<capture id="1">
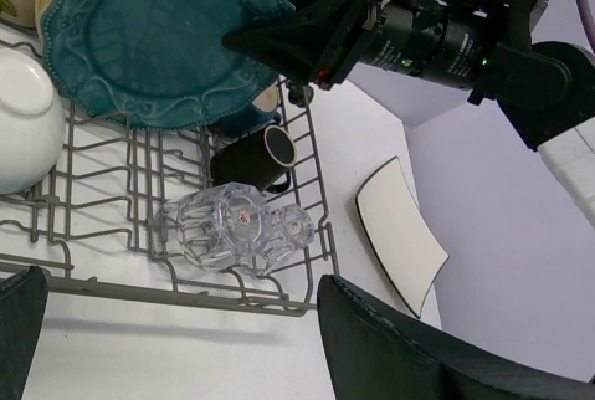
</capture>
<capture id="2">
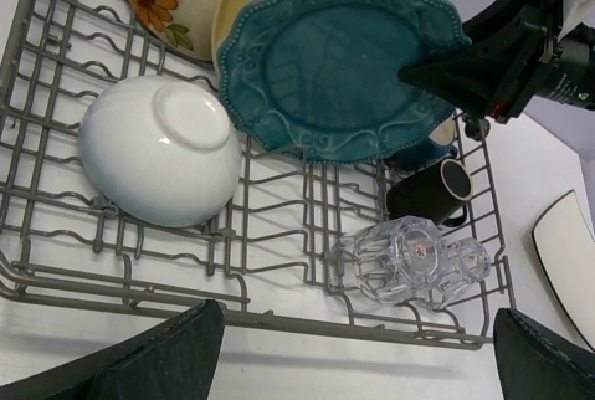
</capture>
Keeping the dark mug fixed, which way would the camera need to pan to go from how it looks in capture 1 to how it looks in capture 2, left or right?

Left.

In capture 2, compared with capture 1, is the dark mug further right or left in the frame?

Right.

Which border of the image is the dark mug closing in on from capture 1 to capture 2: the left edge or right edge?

Right edge.

